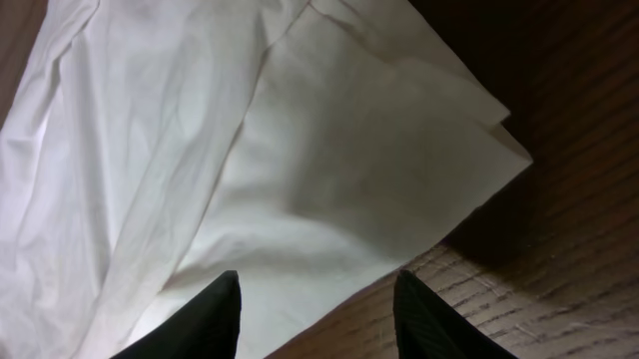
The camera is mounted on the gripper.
- Depth to the white cloth at x=265, y=139, please. I need it in meters.
- 0.147 meters
- In which direction and by how much should the end effector translate sideways to align with the white cloth at x=265, y=139? I need it in meters.
- left 0.024 meters
- In the gripper's frame, where vertically is the white cloth at x=265, y=139 compared with the gripper's line of pointing? I need it in meters.
- up 0.026 meters
